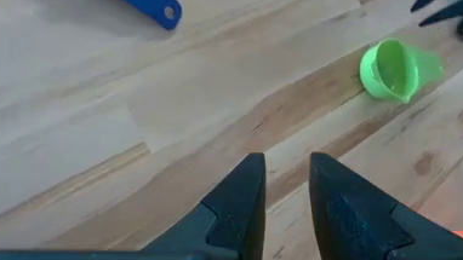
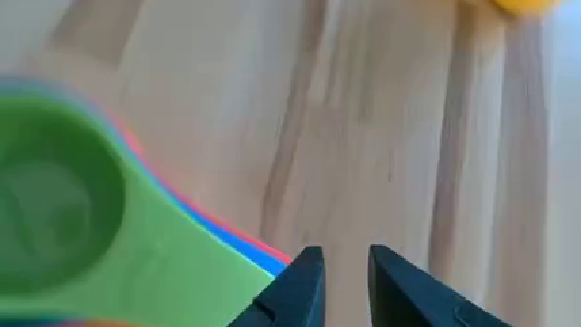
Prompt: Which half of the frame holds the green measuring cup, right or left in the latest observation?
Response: Left.

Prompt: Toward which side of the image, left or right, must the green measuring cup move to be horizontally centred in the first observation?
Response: Left.

